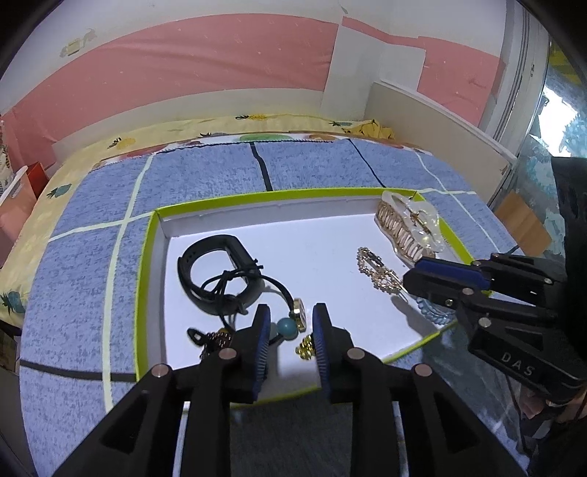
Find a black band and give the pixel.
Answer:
(217, 272)

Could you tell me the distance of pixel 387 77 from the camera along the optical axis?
955 millimetres

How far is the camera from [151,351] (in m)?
0.105

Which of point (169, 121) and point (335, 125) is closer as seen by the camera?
point (169, 121)

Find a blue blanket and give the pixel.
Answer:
(92, 257)

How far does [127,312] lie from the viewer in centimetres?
13.3

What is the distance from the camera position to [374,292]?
0.173 metres

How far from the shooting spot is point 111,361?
106 mm

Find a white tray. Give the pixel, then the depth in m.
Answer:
(330, 235), 0.208 m

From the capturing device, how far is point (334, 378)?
70 millimetres

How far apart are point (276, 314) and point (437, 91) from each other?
1.223 m

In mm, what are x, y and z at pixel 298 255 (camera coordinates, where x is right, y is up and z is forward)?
(7, -3, 188)

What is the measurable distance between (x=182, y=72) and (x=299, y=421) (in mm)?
1331

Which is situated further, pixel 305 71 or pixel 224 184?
pixel 305 71

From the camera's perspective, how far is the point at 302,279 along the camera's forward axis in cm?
17.4

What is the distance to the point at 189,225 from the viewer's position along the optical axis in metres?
0.182

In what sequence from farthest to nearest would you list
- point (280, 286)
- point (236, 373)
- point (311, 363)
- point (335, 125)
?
point (335, 125) → point (280, 286) → point (311, 363) → point (236, 373)

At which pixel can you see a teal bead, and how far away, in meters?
(286, 327), 0.132 meters

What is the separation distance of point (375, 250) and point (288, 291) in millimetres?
102

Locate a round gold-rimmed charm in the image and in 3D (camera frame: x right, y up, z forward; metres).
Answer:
(299, 315), at (0.006, -0.040, 0.139)

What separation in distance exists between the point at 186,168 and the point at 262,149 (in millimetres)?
113

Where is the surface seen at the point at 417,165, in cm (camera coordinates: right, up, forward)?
(24.4, 16.8, 36.1)

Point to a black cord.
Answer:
(280, 287)
